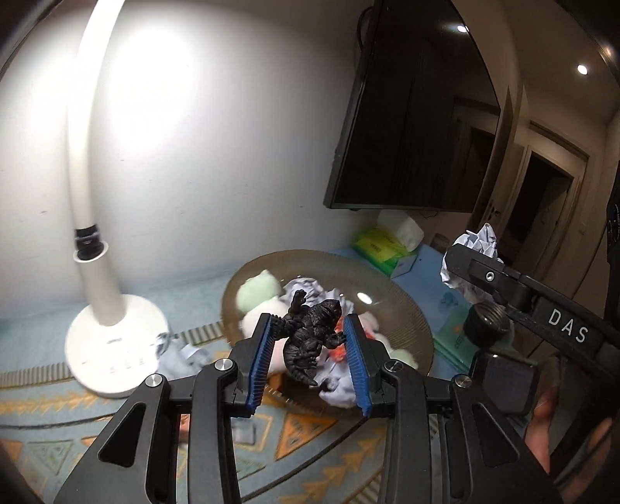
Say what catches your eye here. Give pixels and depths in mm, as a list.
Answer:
- gold bowl [421, 330]: 289 mm

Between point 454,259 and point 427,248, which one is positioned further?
point 427,248

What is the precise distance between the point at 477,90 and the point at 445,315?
623 millimetres

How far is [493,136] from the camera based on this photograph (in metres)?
0.63

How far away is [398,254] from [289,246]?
244 mm

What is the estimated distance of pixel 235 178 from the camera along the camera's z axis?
326mm

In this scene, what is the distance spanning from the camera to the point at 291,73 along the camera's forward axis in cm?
27.4

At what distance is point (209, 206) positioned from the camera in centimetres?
32.2

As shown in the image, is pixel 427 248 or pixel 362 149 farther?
pixel 427 248

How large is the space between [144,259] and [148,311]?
8.0 cm

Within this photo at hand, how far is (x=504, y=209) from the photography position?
1387 millimetres

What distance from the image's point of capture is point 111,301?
8.35 inches

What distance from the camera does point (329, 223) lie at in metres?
0.51

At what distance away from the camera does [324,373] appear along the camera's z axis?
0.22 meters

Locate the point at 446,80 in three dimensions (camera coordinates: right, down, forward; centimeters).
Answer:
(28.2, -35.9, 31.6)

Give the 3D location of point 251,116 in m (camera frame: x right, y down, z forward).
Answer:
(-0.078, -0.200, 0.284)

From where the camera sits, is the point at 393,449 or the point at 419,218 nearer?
the point at 393,449

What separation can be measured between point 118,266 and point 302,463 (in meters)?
0.34
